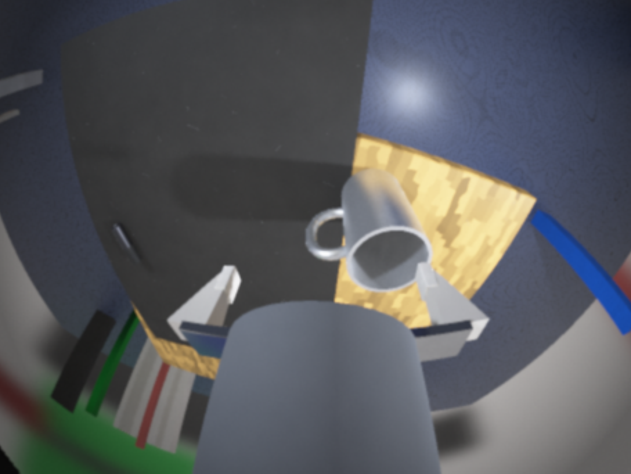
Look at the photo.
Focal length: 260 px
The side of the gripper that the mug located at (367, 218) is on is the right.
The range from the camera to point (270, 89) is 9.0 inches.
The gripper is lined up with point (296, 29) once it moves 1.2 inches left and 5.9 inches up.
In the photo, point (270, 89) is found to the left of the gripper.
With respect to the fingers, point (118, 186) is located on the left.
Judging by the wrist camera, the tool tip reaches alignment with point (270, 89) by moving up.
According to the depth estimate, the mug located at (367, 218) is 7.8 inches from the camera.
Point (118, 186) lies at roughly 10.7 inches from the camera.
